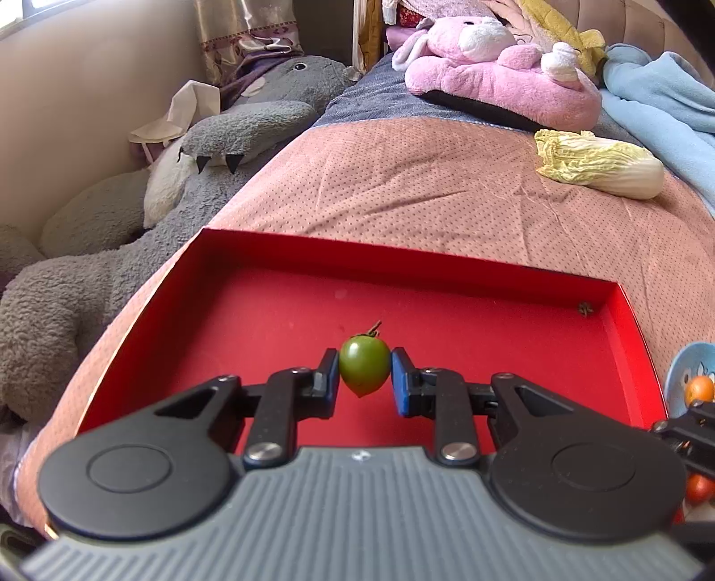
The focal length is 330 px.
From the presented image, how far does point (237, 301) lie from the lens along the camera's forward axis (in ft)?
0.730

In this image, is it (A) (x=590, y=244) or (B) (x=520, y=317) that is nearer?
(B) (x=520, y=317)

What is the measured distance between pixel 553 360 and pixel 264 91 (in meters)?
1.142

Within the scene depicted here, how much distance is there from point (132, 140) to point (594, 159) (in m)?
1.265

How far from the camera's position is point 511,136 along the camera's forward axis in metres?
0.438

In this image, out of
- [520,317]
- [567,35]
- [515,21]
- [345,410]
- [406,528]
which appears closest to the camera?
[406,528]

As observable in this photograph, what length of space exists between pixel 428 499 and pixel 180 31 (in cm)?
149.0

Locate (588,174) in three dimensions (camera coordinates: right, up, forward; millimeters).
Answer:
(296, 131, 348)

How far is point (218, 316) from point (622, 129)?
946 millimetres

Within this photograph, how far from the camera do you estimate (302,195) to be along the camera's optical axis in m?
0.314

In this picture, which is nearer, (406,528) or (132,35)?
(406,528)

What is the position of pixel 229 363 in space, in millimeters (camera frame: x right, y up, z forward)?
(-83, -55, 190)

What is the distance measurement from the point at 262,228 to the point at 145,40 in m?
1.160

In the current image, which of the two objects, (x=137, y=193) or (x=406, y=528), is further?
(x=137, y=193)

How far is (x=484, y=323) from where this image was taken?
0.218m

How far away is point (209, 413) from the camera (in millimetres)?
74

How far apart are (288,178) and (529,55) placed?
1.476 feet

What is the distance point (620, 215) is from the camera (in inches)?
12.57

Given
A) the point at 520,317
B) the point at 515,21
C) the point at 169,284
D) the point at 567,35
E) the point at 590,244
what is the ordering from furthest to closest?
the point at 515,21 → the point at 567,35 → the point at 590,244 → the point at 520,317 → the point at 169,284

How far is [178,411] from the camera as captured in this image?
75mm

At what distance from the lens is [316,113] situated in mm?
879

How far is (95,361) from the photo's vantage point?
19.0 centimetres

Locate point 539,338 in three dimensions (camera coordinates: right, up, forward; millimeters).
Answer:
(125, -45, 209)
